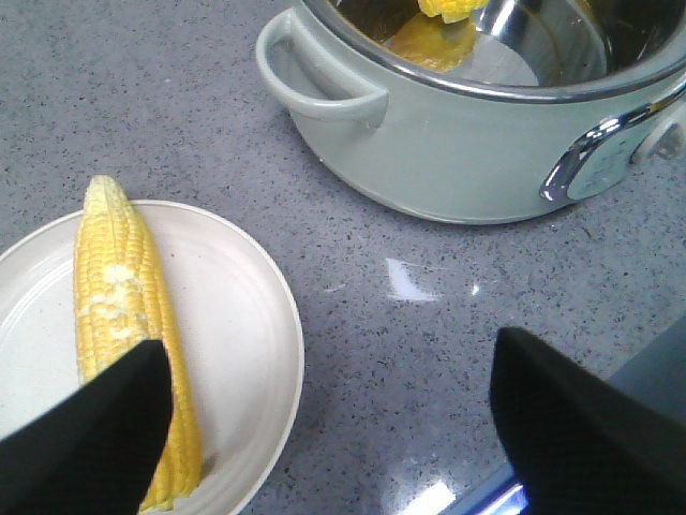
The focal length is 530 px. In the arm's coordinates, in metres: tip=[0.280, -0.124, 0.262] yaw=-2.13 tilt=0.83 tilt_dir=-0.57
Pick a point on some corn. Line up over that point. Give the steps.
Corn: at (122, 306)
Where the gripper would land: (317, 439)
Gap right in the image ≈ -0.102 m
Gap up in the image ≈ 0.059 m
Image right, in the arm's axes = (cos(yaw), sin(yaw)) = (cos(-2.13), sin(-2.13)) = (-0.531, -0.848)
Image up, in the arm's axes = (-sin(yaw), cos(yaw)) = (0.848, -0.531)
Move = gap right × image right + gap up × image up = -0.102 × (-0.531, -0.848) + 0.059 × (0.848, -0.531) = (0.104, 0.055) m
Goal = tip + move = (0.280, -0.124) + (0.104, 0.055) = (0.384, -0.069) m
Length of the move = √(0.104² + 0.055²) = 0.118 m
Lined up already (within 0.02 m)? 0.118 ≥ 0.02, so no
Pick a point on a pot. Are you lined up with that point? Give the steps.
Pot: at (568, 88)
Where the gripper would land: (317, 439)
Gap right in the image ≈ 0.106 m
Gap up in the image ≈ 0.136 m
Image right, in the arm's axes = (cos(yaw), sin(yaw)) = (cos(-2.13), sin(-2.13)) = (-0.531, -0.848)
Image up, in the arm's axes = (-sin(yaw), cos(yaw)) = (0.848, -0.531)
Move = gap right × image right + gap up × image up = 0.106 × (-0.531, -0.848) + 0.136 × (0.848, -0.531) = (0.059, -0.162) m
Goal = tip + move = (0.280, -0.124) + (0.059, -0.162) = (0.339, -0.286) m
Length of the move = √(0.059² + (-0.162)²) = 0.172 m
Lined up (within 0.02 m)? 0.172 ≥ 0.02, so no
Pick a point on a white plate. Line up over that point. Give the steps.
White plate: at (237, 311)
Where the gripper would land: (317, 439)
Gap right in the image ≈ -0.050 m
Gap up in the image ≈ 0.070 m
Image right, in the arm's axes = (cos(yaw), sin(yaw)) = (cos(-2.13), sin(-2.13)) = (-0.531, -0.848)
Image up, in the arm's axes = (-sin(yaw), cos(yaw)) = (0.848, -0.531)
Move = gap right × image right + gap up × image up = -0.050 × (-0.531, -0.848) + 0.070 × (0.848, -0.531) = (0.086, 0.005) m
Goal = tip + move = (0.280, -0.124) + (0.086, 0.005) = (0.366, -0.119) m
Length of the move = √(0.086² + 0.005²) = 0.086 m
Lined up already (within 0.02 m)? 0.086 ≥ 0.02, so no
